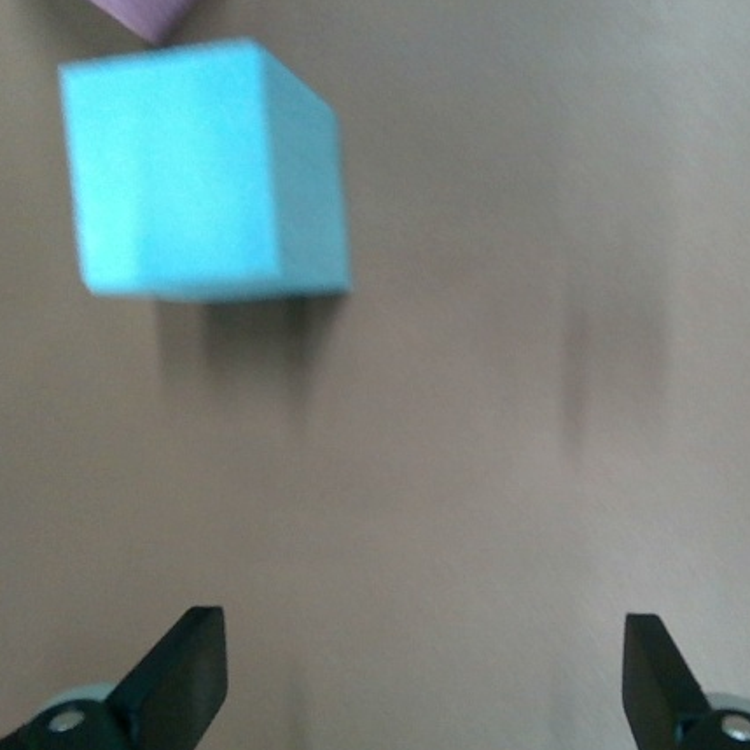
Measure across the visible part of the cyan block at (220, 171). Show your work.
Physical size ≈ 8.3 cm
Endpoints: (72, 183), (340, 162)
Apparent size = √((340 - 72)² + (183 - 162)²) = 269 px
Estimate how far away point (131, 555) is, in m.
0.261
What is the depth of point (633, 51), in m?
0.219
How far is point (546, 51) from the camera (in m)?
0.223
